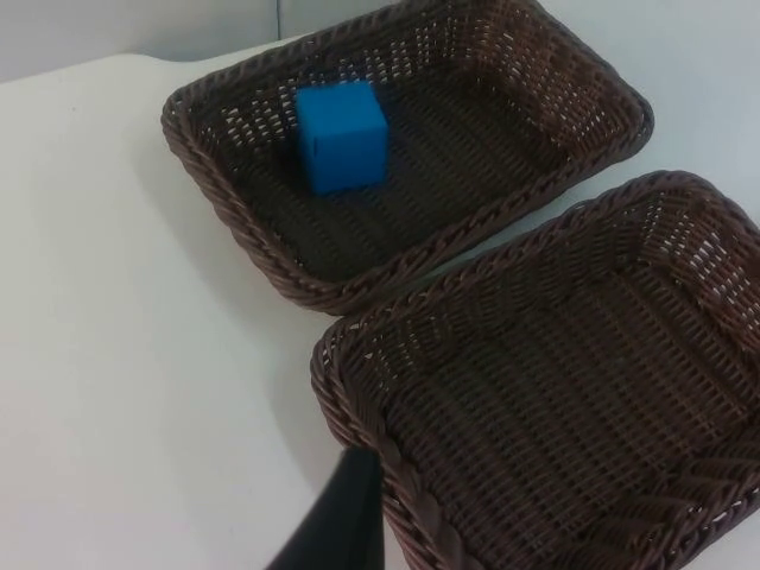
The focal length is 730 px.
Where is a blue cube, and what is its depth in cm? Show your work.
Position in the image: (342, 135)
Edges: (336, 85), (351, 188)
Size in pixels = √((351 - 336)² + (188 - 85)²) = 104 px
Actual size ≈ 6.8 cm
Distance = focal length · actual size / size in pixels = 730 · 6.8 / 104 = 47.7 cm
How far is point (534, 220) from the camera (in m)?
0.529
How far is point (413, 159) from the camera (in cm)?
52.5
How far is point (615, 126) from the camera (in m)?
0.509
